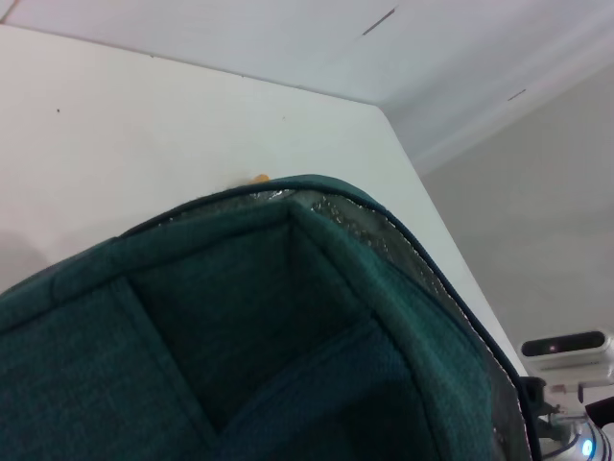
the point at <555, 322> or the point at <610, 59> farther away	The point at <555, 322>.
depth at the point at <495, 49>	90.7 centimeters.
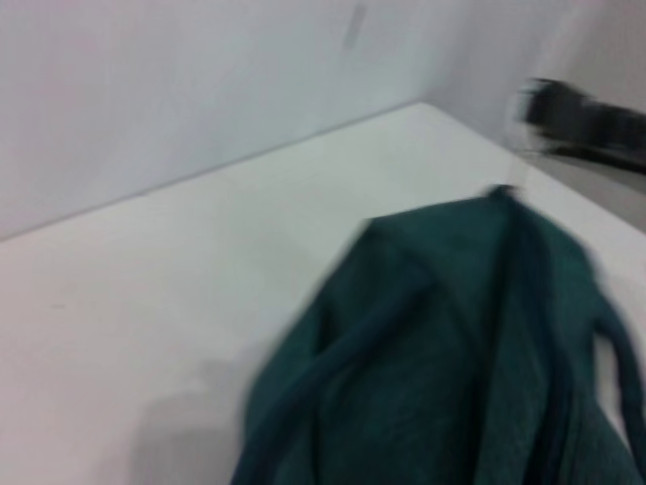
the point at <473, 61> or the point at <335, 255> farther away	The point at <473, 61>.
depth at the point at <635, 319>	59.4 centimeters.
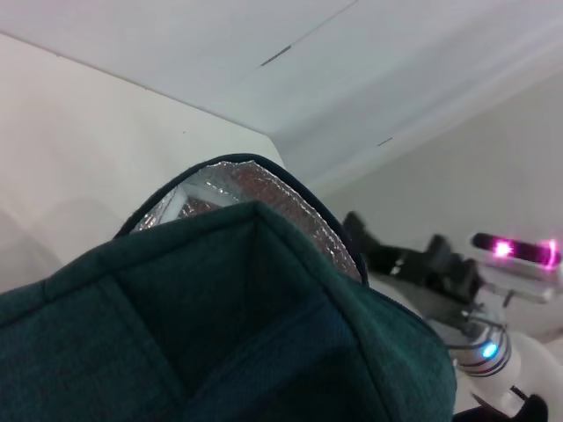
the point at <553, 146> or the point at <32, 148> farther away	The point at <553, 146>.
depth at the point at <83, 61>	50.2 centimeters.
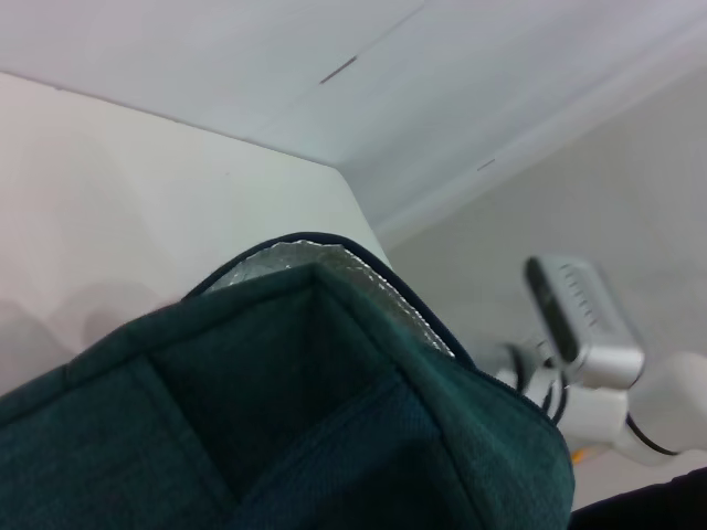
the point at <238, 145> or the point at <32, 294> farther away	The point at <238, 145>.
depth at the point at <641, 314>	142.7 centimeters.
